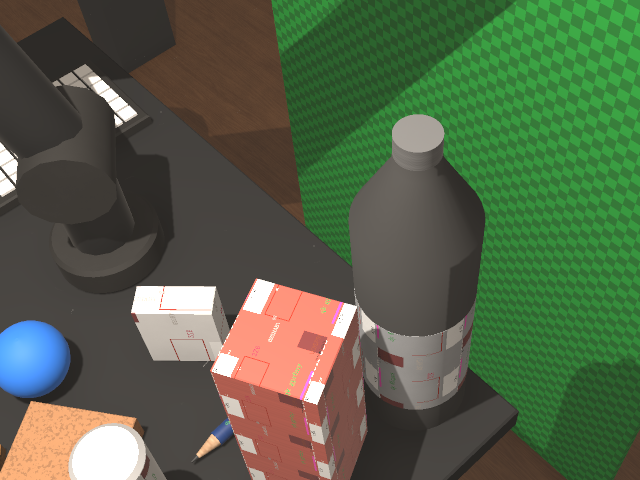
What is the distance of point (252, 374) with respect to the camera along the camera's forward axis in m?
0.540

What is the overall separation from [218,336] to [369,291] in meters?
0.205

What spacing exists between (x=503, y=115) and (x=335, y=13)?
0.307 m

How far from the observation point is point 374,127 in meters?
1.319

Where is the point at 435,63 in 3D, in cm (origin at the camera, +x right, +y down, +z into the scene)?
(14.7, -22.4, 109.7)

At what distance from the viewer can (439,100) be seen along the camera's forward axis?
113.9 cm

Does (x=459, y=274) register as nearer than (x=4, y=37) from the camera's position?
Yes

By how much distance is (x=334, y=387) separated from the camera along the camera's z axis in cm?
55.9

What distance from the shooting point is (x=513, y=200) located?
114.2cm

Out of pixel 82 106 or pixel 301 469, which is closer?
pixel 301 469

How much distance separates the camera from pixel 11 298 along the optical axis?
831mm

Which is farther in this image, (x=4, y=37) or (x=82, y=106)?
(x=82, y=106)

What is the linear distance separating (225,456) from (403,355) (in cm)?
19.7

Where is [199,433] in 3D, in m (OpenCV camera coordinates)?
(-0.102, 0.164, 0.732)

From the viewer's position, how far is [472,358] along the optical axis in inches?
60.58

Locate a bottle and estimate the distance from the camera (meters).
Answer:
(416, 278), 0.537 meters

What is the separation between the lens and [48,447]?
704 mm

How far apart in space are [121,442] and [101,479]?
2.8cm

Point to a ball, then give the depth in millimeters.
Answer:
(32, 359), 719 millimeters
